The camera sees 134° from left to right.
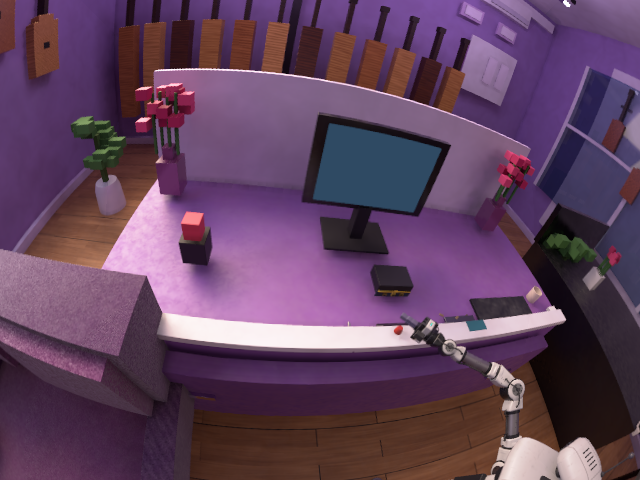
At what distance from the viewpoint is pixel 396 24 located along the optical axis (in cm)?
316.5

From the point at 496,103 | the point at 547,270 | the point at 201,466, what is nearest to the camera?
the point at 201,466

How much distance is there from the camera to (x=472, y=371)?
121.4cm

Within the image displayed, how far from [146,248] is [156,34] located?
325.7 centimetres

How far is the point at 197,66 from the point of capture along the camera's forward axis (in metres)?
3.374

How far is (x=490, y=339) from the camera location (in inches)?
48.42

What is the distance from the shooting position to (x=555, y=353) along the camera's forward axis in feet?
5.966

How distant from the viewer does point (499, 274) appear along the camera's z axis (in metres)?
1.584

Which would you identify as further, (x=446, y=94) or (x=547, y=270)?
(x=446, y=94)

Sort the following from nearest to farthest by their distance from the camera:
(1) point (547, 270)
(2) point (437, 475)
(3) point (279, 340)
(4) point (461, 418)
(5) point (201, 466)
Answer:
(3) point (279, 340) → (5) point (201, 466) → (2) point (437, 475) → (4) point (461, 418) → (1) point (547, 270)

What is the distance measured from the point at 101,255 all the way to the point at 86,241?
360 mm

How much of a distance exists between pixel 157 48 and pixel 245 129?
275.0 cm

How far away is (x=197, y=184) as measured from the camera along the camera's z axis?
167.3 centimetres

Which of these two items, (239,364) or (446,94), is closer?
(239,364)

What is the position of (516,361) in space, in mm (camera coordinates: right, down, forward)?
(1266, 783, 1319)

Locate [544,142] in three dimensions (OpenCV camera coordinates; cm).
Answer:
(426.8, -185.4, 372.4)

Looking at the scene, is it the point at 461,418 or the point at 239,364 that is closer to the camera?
the point at 239,364

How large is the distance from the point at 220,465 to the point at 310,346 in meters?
1.174

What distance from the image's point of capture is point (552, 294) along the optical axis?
79.12 inches

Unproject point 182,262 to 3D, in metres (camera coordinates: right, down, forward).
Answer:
(-0.654, 0.107, 1.184)

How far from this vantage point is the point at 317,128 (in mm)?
1057

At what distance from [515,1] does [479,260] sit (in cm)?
481.1

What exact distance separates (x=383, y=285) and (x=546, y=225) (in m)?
2.306
